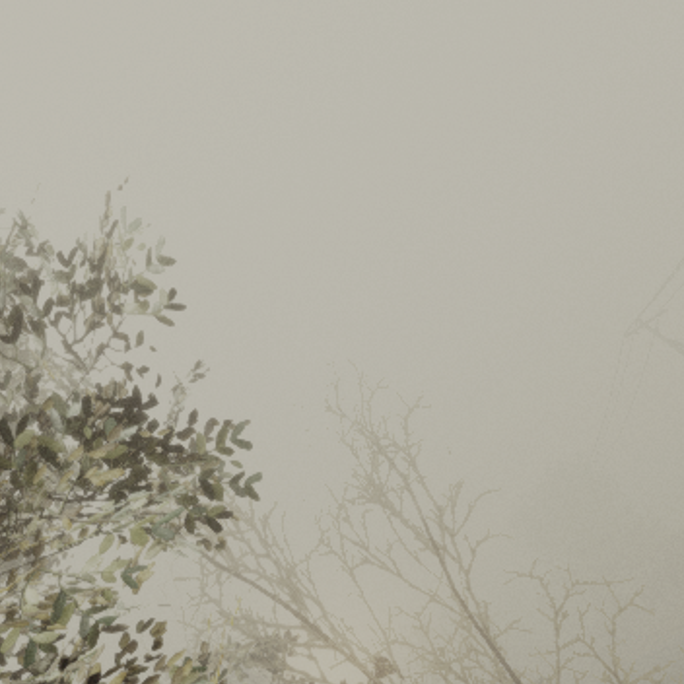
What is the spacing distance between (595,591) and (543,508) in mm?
8050

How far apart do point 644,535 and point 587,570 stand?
8.49m

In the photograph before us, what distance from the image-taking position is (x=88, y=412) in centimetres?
354

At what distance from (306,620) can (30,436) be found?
7575 millimetres

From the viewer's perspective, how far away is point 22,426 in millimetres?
3229

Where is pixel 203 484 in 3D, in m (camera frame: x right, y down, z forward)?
(-0.96, 0.99, 4.09)

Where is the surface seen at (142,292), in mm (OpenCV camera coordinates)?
(-1248, -289, 3749)

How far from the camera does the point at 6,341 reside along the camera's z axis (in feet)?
11.4

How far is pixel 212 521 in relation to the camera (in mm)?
4038

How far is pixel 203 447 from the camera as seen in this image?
13.6 ft
